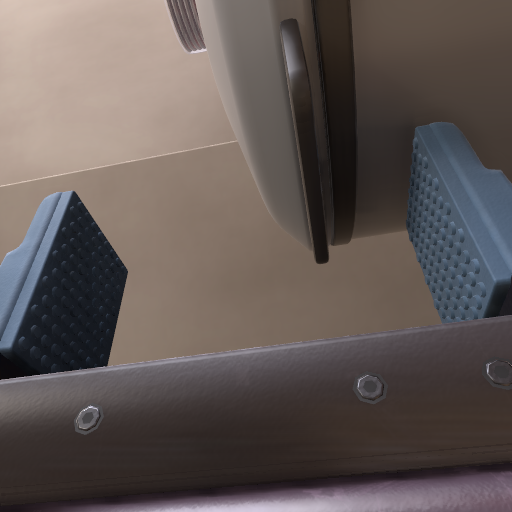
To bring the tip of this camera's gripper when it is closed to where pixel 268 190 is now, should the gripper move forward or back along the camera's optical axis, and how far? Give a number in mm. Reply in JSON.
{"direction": "forward", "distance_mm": 37}

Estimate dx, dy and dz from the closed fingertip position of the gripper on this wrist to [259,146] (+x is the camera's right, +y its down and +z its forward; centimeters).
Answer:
(0.3, -2.3, 1.6)

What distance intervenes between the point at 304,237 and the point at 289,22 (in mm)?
91

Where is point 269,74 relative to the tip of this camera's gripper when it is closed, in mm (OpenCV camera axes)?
(6, -37, -9)

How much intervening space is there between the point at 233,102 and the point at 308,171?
52mm

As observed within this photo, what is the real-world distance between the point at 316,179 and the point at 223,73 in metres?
0.061

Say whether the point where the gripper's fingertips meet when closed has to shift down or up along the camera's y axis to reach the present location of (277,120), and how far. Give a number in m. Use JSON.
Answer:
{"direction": "up", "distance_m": 0.027}

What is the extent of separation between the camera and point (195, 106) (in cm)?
94.8

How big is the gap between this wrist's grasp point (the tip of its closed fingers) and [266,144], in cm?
2.7

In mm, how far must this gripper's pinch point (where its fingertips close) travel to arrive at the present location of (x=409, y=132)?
55

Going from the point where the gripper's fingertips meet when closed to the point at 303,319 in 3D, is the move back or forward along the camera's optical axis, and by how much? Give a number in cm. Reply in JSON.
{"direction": "forward", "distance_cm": 39.1}

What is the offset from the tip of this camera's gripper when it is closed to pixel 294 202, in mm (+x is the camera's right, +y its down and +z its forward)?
(16, -5, 27)

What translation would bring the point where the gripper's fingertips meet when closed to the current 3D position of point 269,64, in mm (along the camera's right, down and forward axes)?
(6, -39, -11)

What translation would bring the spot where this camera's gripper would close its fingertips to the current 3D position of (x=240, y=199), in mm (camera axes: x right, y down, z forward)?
(-19, -60, 434)

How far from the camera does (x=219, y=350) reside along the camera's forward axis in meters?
0.530

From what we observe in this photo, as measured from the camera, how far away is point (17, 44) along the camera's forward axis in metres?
1.060

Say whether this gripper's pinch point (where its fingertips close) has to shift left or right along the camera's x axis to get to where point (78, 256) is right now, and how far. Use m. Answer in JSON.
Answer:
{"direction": "left", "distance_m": 0.048}

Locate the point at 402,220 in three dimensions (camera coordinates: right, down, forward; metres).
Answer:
(0.062, -0.015, 0.180)

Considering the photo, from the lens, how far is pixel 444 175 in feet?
0.316

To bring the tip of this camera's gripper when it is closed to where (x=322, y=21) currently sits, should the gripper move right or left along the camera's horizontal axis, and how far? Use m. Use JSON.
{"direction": "right", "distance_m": 0.019}
